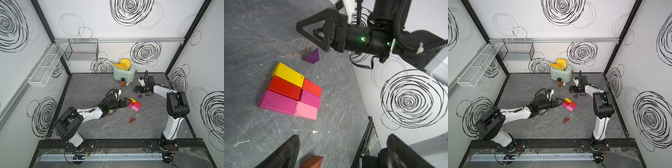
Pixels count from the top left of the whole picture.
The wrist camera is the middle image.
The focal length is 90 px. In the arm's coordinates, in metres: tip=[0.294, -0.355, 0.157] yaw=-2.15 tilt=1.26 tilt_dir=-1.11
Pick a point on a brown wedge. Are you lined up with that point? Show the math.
Brown wedge: at (313, 162)
Spot straight below the gripper: (271, 138)
Error right in the image ≈ 0.086 m
Error up in the image ≈ -0.042 m
Image right, in the arm's axes = (cos(yaw), sin(yaw)) = (cos(-2.15), sin(-2.15)) = (-0.547, -0.837)
Image up, in the arm's axes = (-sin(yaw), cos(yaw)) = (0.837, -0.547)
Move = error right × image right + error up × image up = 0.086 × (-0.547, -0.837) + (-0.042) × (0.837, -0.547) = (-0.082, -0.049) m
Target = tip + move = (0.294, -0.355) + (-0.082, -0.049) = (0.212, -0.404) m
Length of the move = √((-0.082)² + (-0.049)²) = 0.096 m
Lined up (within 0.02 m)? 0.096 ≥ 0.02, so no
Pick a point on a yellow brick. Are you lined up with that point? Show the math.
Yellow brick: at (288, 76)
Spot straight below the gripper: (271, 138)
Error right in the image ≈ -0.008 m (as if seen from straight overhead; perspective puts the point's pixel right of the landing spot)
Error up in the image ≈ 0.113 m
Image right, in the arm's axes = (cos(yaw), sin(yaw)) = (cos(-2.15), sin(-2.15)) = (-0.547, -0.837)
Image up, in the arm's axes = (-sin(yaw), cos(yaw)) = (0.837, -0.547)
Move = error right × image right + error up × image up = -0.008 × (-0.547, -0.837) + 0.113 × (0.837, -0.547) = (0.099, -0.055) m
Target = tip + move = (0.294, -0.355) + (0.099, -0.055) = (0.393, -0.410) m
Length of the move = √(0.099² + (-0.055)²) = 0.113 m
Lined up (within 0.02 m)? 0.113 ≥ 0.02, so no
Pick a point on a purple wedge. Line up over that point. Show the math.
Purple wedge: at (311, 56)
Spot straight below the gripper: (271, 138)
Error right in the image ≈ 0.029 m
Error up in the image ≈ 0.188 m
Image right, in the arm's axes = (cos(yaw), sin(yaw)) = (cos(-2.15), sin(-2.15)) = (-0.547, -0.837)
Image up, in the arm's axes = (-sin(yaw), cos(yaw)) = (0.837, -0.547)
Move = error right × image right + error up × image up = 0.029 × (-0.547, -0.837) + 0.188 × (0.837, -0.547) = (0.141, -0.127) m
Target = tip + move = (0.294, -0.355) + (0.141, -0.127) = (0.435, -0.482) m
Length of the move = √(0.141² + (-0.127)²) = 0.190 m
Lined up before moving (within 0.02 m)? 0.190 ≥ 0.02, so no
